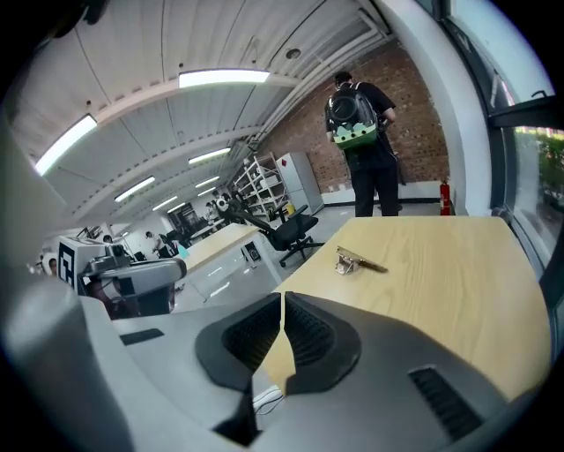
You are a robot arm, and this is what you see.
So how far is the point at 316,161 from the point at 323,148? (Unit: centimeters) Around 34.1 cm, point to point.
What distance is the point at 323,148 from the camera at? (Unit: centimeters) 256.8 cm, roughly.
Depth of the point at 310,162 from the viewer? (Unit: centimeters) The point at 310,162 sits about 299.1 cm away.
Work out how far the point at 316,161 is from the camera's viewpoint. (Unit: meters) 2.851 m or so.
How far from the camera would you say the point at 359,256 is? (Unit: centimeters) It's 34.4 cm away.
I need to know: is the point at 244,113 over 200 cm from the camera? Yes.
